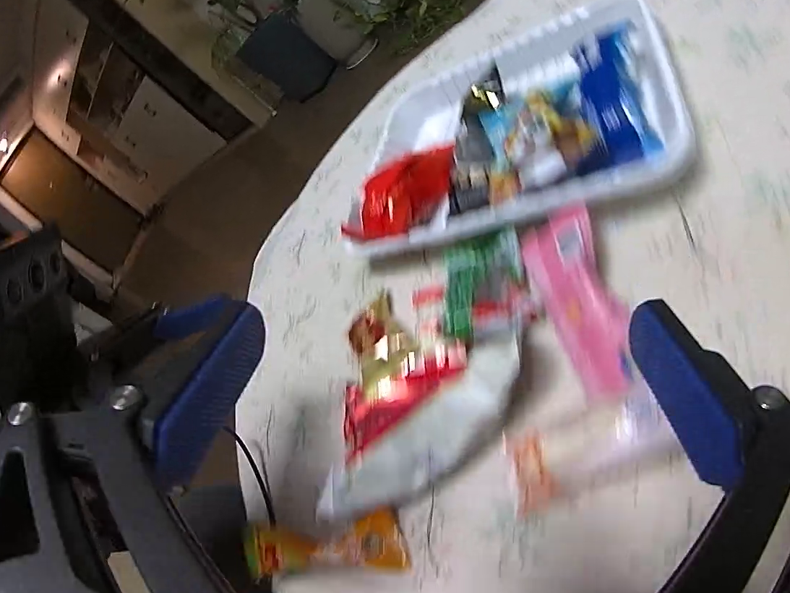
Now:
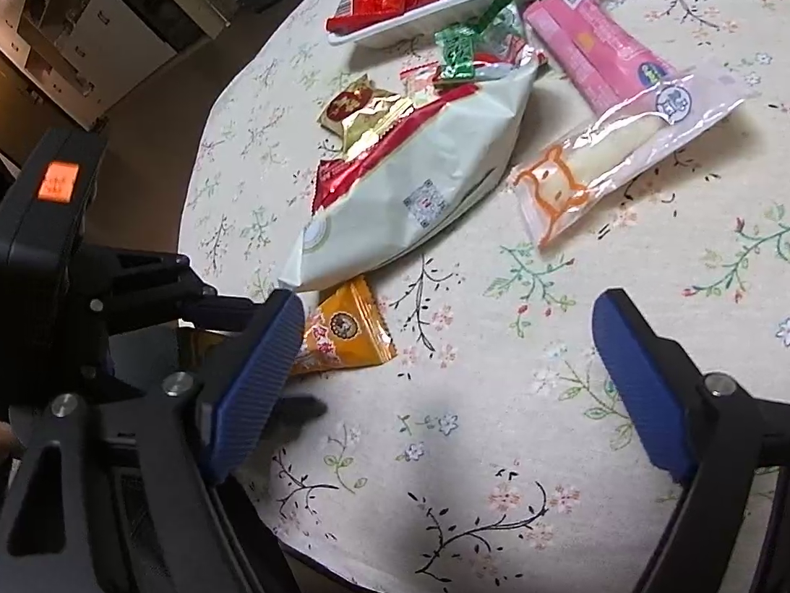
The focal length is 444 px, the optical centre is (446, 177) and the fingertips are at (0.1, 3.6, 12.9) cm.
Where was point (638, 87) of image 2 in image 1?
[618, 378]
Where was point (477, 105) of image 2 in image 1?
[466, 391]
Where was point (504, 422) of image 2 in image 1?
out of view
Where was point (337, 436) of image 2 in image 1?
out of view
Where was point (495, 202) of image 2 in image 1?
[491, 459]
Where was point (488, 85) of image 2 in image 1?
[479, 362]
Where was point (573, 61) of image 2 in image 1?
[563, 328]
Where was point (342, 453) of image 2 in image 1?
out of view
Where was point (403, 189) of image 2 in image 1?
[409, 455]
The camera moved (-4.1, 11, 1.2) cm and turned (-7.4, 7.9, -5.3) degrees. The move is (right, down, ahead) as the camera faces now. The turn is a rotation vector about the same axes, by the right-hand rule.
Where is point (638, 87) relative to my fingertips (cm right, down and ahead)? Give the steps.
Match in image 1: (618, 378)
Lens distortion: too large to triangulate
Depth by eye ≈ 18.1 cm
Right of the camera ≈ 8.5 cm
Down from the camera ≈ -4.0 cm
From the fingertips = (right, down, depth) - fingertips = (8.5, -4.0, 18.1) - (0.1, 3.6, 12.9) = (8.4, -7.6, 5.2) cm
Between the fingers? no
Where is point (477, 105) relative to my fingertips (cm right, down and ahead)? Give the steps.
Match in image 1: (466, 391)
Lens distortion: too large to triangulate
Depth by eye ≈ 19.7 cm
Right of the camera = (x - centre x) × depth / focal length = (477 - 446) × 19.7 / 444 = 1.4 cm
Down from the camera = (y - centre y) × depth / focal length = (105 - 177) × 19.7 / 444 = -3.2 cm
From the fingertips = (right, down, depth) - fingertips = (1.4, -3.2, 19.7) - (0.1, 3.6, 12.9) = (1.3, -6.8, 6.8) cm
Between the fingers? no
